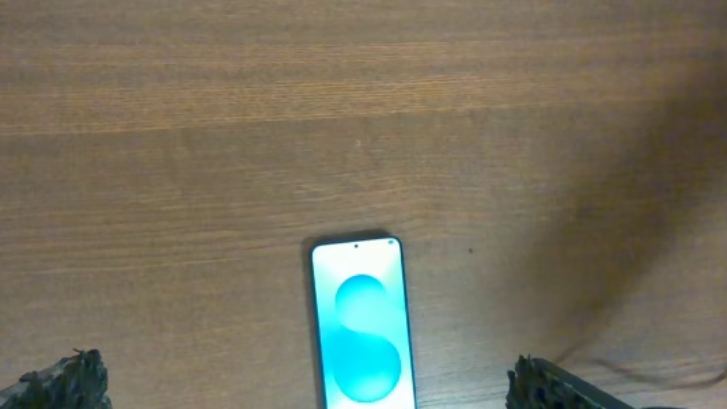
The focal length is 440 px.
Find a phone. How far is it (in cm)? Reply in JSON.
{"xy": [359, 275], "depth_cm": 35.3}
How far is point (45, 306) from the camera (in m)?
0.321
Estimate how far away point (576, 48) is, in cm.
40.4
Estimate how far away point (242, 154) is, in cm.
34.9
